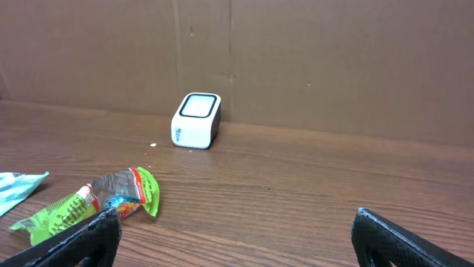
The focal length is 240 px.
Ignoring left-right and up-down, how far ahead of the fingers along the approach axis is the teal packet near (18, 184)? Give it in cm.

22.8

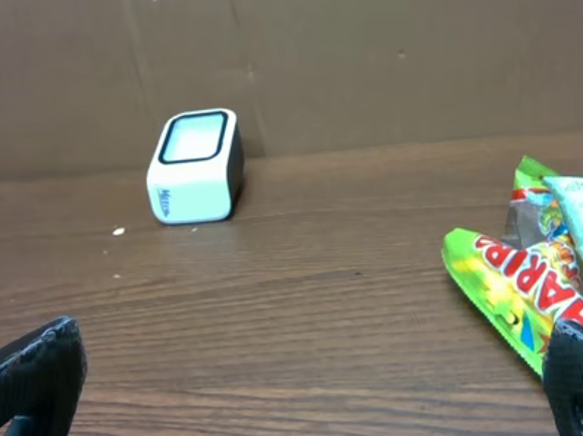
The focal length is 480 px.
Ignoring left-right and up-down, how far ahead of the fingers along the approach axis is the packet near (523, 284)? Give it in cm.

17.2

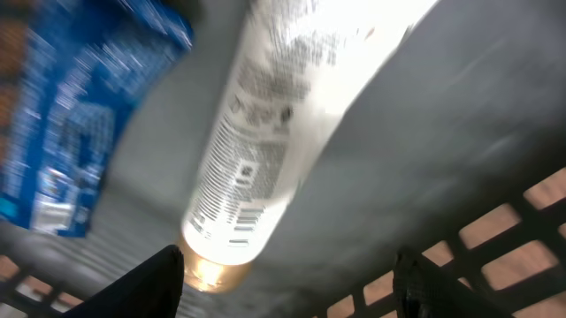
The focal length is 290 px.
Ignoring left-right and up-down, how far ahead of the fingers along the approach axis is the blue packet near (107, 44)? Give it in cm.

5.2

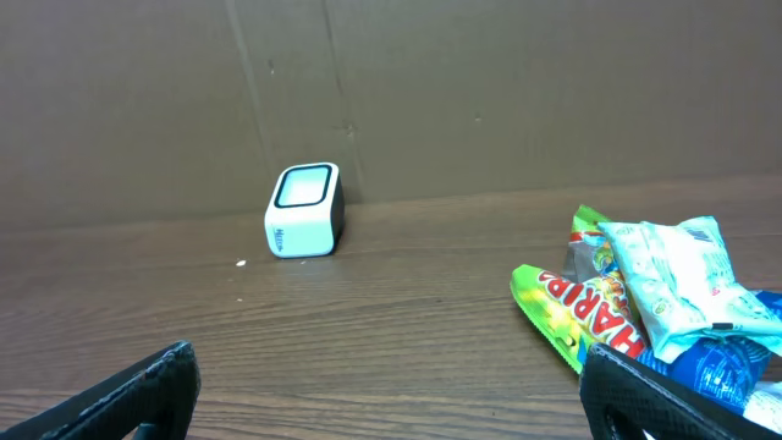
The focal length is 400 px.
Ignoring left-right and up-down, how far ahead of the fingers along the approach axis is the packet near (693, 303)? Give it in cm.

12.8

